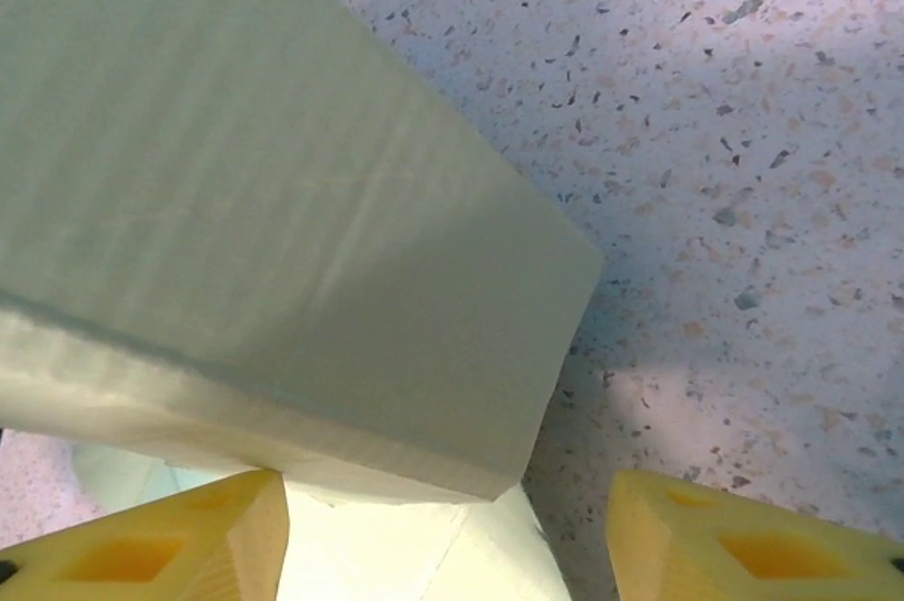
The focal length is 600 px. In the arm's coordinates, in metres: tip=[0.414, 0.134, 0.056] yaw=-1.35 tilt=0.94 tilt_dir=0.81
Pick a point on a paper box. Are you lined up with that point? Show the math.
Paper box: at (237, 246)
Spot straight below the gripper: (445, 500)
Gap right in the picture ≈ 0.007 m, ignoring height (the point only appears left of the landing spot because of the viewpoint)
Gap up in the picture ≈ 0.029 m
Picture right, in the arm's axes = (cos(yaw), sin(yaw)) = (cos(-1.35), sin(-1.35)) = (0.219, -0.976)
Picture up, in the arm's axes = (-sin(yaw), cos(yaw)) = (0.976, 0.219)
Move = gap right · picture right + gap up · picture up = 0.007 · (0.219, -0.976) + 0.029 · (0.976, 0.219) = (0.030, 0.000) m
Target = tip + move = (0.414, 0.134) + (0.030, 0.000) = (0.444, 0.134) m
Distance to move = √(0.030² + 0.000²) = 0.030 m
Lined up (within 0.02 m)? 0.030 ≥ 0.02, so no
